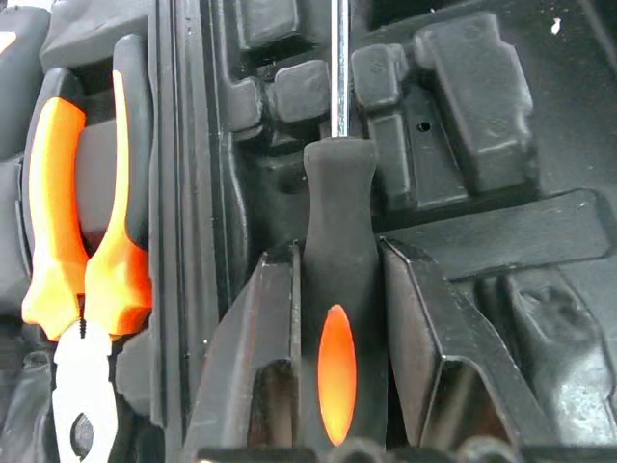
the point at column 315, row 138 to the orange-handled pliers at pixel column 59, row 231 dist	8.8 cm
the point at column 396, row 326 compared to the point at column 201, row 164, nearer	the point at column 396, row 326
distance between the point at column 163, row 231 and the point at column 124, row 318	2.7 cm
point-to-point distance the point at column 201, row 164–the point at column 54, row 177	6.0 cm
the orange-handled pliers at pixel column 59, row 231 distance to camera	12.3 cm
